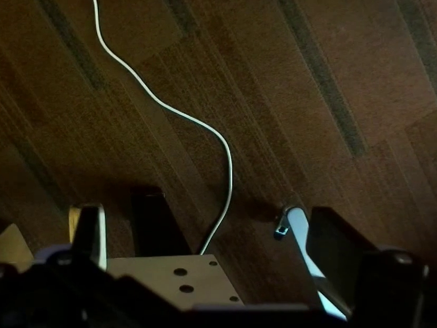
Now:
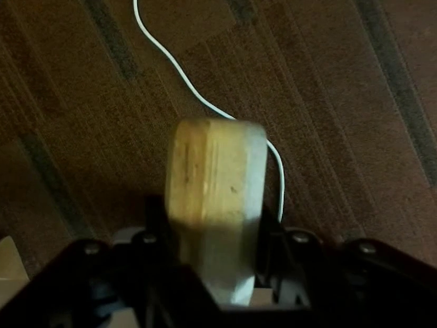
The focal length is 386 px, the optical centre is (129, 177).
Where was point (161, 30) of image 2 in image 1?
[121, 47]
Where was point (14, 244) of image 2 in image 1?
[19, 229]
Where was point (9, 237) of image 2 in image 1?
[13, 224]
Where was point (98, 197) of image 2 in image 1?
[82, 187]
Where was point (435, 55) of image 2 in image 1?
[350, 49]
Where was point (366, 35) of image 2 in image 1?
[292, 37]
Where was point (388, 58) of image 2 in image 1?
[311, 55]
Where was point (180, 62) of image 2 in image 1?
[139, 72]
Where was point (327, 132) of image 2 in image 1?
[265, 120]
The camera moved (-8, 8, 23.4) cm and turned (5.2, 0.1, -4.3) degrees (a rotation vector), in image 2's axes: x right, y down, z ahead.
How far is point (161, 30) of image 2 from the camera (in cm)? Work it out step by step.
In image 1: (121, 47)
Lens distortion: small
With the camera's turn undone = (121, 47) rotated by (-5.2, -0.1, 4.3) degrees = (129, 85)
Parallax in y = 85 - 30 = 55 px
Pixels from centre = 85 - 177 = -92 px
Depth = (focal length × move down - pixels from centre × move ahead) / parallax = (386 × 8 - (-92) × 23.4) / 55 = (3088 - (-2152.8)) / 55 = 5240.8 / 55 = 95.3 cm
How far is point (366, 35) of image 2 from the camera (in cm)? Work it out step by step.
In image 1: (292, 37)
Lens distortion: small
With the camera's turn undone = (292, 37) rotated by (-5.2, -0.1, 4.3) degrees = (295, 88)
Parallax in x = 295 - 366 = -71 px
Pixels from centre = 295 - 129 = 166 px
Depth = (focal length × move right - pixels from centre × move ahead) / parallax = (386 × (-8) - 166 × 23.4) / (-71) = (-3088 - 3884.4) / (-71) = -6972.4 / (-71) = 98.2 cm
